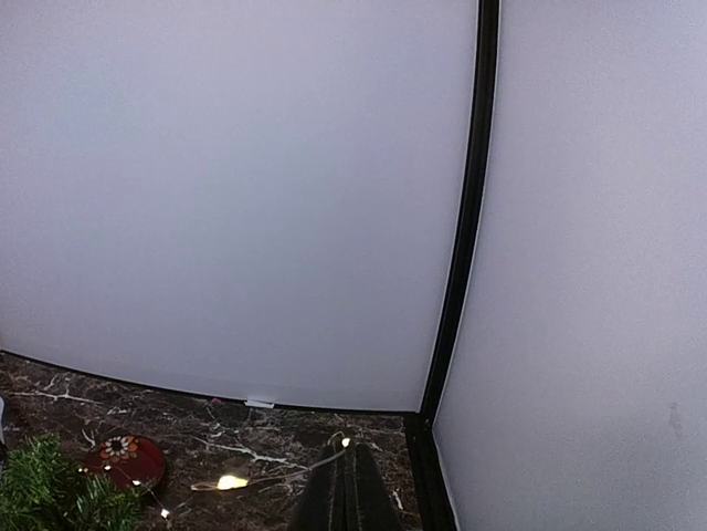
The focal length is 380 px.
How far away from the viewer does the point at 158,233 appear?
672 mm

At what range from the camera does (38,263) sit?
0.690m

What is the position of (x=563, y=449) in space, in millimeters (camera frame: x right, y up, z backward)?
(226, -187, -311)

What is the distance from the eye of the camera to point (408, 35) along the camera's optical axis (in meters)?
0.559

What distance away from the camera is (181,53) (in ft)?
1.856

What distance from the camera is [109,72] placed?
570 millimetres

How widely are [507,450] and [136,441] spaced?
61.9 cm

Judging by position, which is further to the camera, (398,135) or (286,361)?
(286,361)

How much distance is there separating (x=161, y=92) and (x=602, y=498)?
84.0 centimetres

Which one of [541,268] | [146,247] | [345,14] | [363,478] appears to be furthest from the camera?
[146,247]

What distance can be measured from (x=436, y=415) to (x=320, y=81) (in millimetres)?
700

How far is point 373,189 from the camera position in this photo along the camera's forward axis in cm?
64.6

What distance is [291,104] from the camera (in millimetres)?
600

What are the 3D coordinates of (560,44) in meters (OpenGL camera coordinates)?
(0.262, 0.266, -0.351)

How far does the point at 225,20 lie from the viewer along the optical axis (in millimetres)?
548

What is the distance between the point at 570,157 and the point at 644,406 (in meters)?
0.267

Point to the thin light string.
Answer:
(233, 482)

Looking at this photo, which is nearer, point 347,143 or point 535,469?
point 535,469
